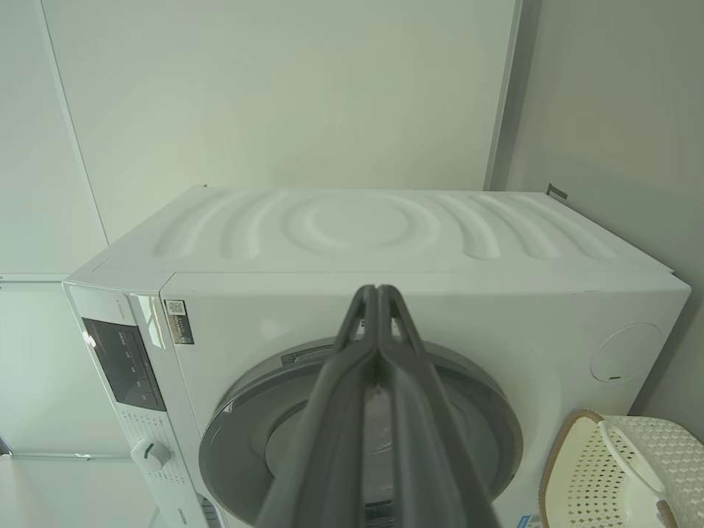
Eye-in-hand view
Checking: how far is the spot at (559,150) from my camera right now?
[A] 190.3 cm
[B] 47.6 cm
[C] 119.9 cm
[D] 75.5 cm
[D] 75.5 cm
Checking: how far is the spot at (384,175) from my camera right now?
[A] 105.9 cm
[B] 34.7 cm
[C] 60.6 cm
[A] 105.9 cm
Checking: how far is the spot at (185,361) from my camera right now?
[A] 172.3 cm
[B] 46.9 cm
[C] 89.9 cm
[B] 46.9 cm
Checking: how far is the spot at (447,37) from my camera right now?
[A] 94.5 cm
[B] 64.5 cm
[A] 94.5 cm
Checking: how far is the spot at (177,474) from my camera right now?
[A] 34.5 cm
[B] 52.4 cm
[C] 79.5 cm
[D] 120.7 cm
[B] 52.4 cm
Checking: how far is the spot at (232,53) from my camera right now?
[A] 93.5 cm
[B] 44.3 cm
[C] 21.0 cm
[A] 93.5 cm
